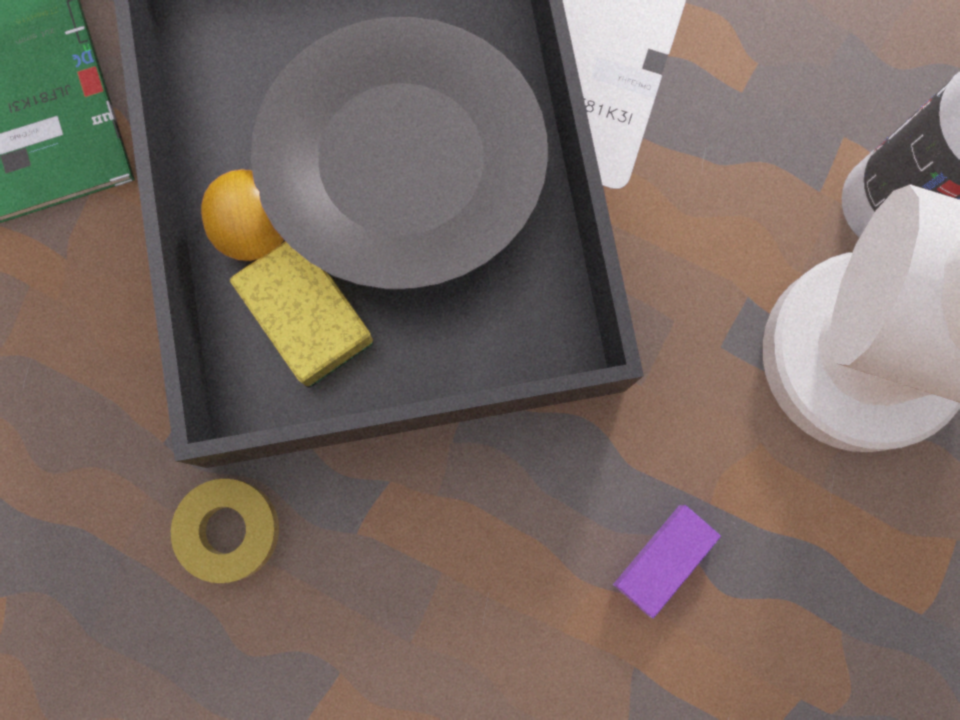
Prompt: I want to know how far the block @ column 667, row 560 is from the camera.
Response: It's 25.6 inches away.

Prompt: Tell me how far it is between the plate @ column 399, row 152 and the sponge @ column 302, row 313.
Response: It comes to 5.1 inches.

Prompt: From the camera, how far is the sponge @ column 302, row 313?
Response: It's roughly 26.0 inches from the lens.

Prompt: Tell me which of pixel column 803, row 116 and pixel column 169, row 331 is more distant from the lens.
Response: pixel column 803, row 116

